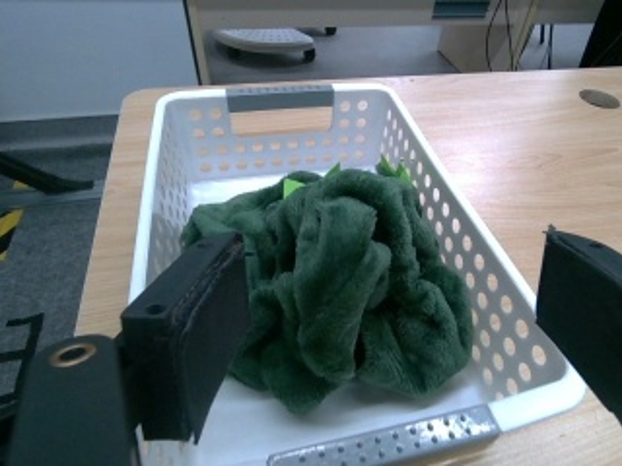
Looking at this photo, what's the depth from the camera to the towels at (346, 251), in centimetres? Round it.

About 18 centimetres.

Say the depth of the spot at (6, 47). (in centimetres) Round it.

About 126 centimetres.

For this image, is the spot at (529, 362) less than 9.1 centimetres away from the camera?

No.

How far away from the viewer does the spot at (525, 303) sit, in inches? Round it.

About 7 inches.

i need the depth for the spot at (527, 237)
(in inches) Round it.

About 12 inches.

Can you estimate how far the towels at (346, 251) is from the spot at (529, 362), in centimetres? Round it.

About 10 centimetres.

